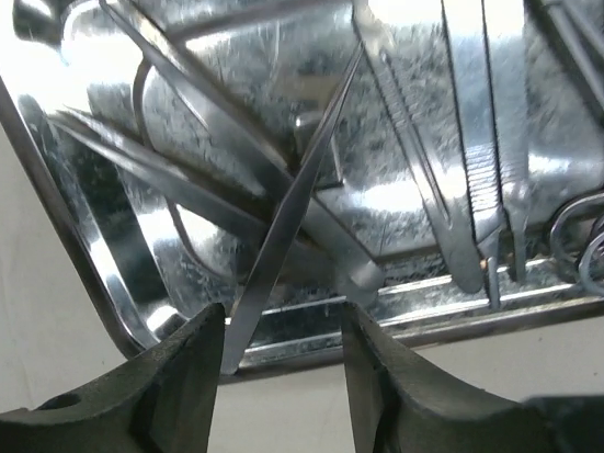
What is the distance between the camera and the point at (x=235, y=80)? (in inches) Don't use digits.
five inches
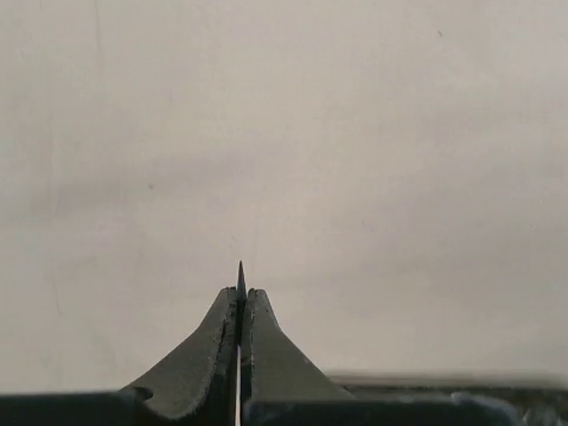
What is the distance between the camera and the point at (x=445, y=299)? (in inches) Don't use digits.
thirteen inches
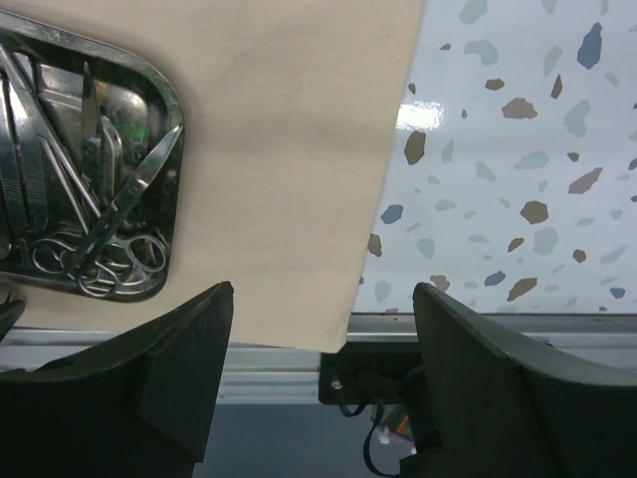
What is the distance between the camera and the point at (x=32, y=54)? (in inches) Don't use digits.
seven inches
